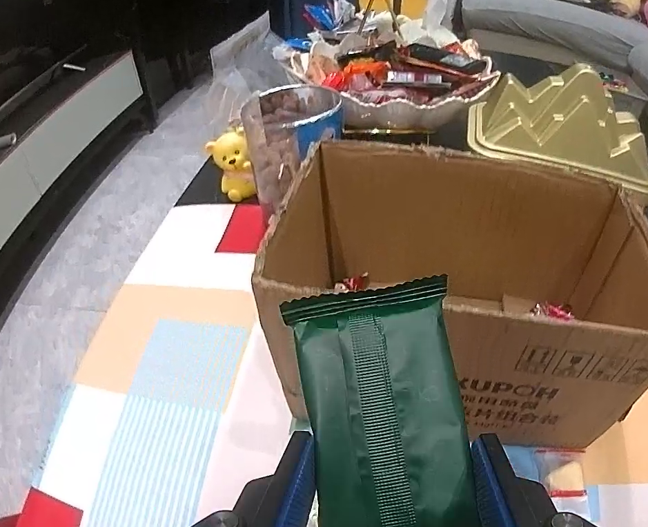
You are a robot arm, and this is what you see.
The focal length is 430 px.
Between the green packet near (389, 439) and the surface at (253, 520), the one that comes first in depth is the surface at (253, 520).
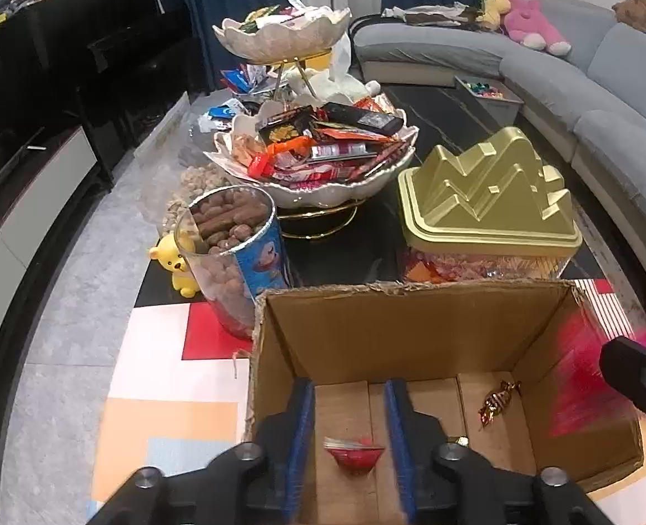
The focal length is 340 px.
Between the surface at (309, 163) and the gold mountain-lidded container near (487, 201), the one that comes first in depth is the gold mountain-lidded container near (487, 201).
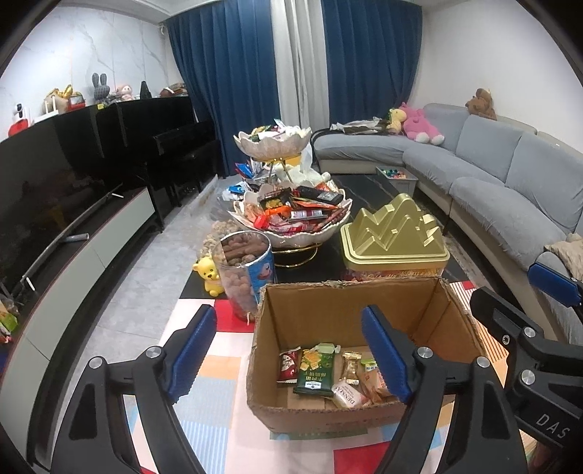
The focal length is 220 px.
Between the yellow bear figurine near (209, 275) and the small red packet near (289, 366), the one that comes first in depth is the small red packet.
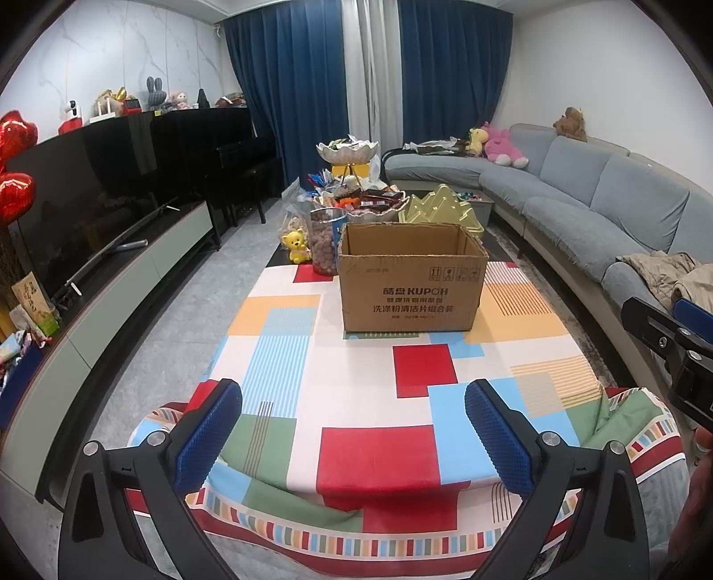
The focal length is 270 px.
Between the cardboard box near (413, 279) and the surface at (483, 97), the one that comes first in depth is the cardboard box near (413, 279).
